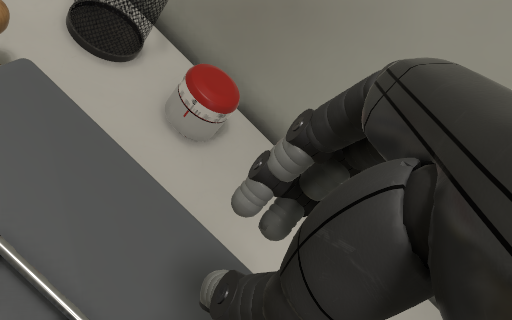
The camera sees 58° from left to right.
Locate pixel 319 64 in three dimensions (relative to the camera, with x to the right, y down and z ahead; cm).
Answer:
(7.0, -10.5, 50.4)

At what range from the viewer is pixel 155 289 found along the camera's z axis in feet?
0.893

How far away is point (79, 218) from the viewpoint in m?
0.270

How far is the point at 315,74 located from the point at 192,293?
307mm

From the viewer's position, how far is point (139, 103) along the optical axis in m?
0.472

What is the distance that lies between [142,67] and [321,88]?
0.654 feet

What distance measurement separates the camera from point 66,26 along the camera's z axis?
0.473 m

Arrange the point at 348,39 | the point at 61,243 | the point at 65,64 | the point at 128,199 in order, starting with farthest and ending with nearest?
the point at 348,39 → the point at 65,64 → the point at 128,199 → the point at 61,243

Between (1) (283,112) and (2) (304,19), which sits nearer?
(2) (304,19)

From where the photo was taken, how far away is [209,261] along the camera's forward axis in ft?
1.003

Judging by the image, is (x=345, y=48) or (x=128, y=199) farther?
(x=345, y=48)

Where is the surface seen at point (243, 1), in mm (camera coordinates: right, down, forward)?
(-14, -175, 509)

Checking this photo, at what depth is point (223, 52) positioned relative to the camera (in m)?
0.550

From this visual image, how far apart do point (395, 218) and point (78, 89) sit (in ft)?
1.363

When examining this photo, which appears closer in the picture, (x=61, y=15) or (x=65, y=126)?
(x=65, y=126)

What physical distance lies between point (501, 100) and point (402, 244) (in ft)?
0.100

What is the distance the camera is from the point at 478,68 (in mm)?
437

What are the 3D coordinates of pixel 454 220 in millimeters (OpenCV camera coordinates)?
(28, 8, 64)

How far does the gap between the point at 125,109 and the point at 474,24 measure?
339mm

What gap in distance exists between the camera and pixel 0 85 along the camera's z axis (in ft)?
0.949

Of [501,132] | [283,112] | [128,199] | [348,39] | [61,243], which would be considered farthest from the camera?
[283,112]

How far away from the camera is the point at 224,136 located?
1.704 ft

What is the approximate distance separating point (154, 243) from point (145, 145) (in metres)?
0.175
